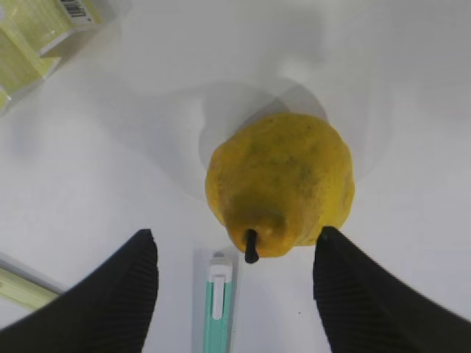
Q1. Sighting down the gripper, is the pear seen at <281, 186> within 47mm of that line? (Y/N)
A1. Y

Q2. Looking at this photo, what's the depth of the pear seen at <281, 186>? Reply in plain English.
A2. It's 146mm away.

